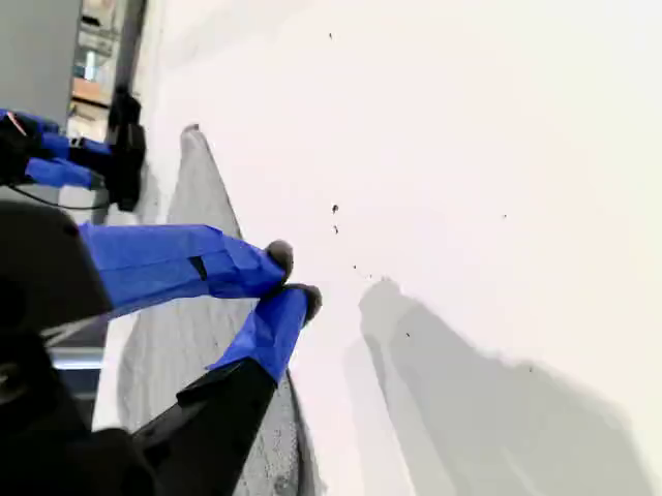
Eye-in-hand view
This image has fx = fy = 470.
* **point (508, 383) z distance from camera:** 11.2 cm
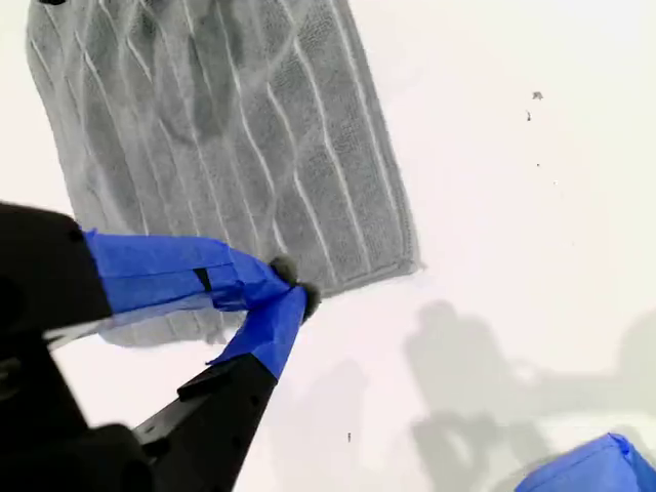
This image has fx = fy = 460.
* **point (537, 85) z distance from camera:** 20.0 cm
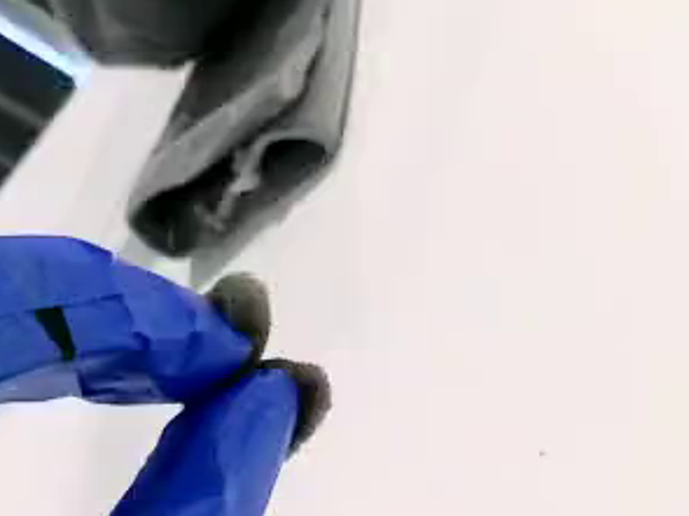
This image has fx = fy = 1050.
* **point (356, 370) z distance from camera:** 27.0 cm
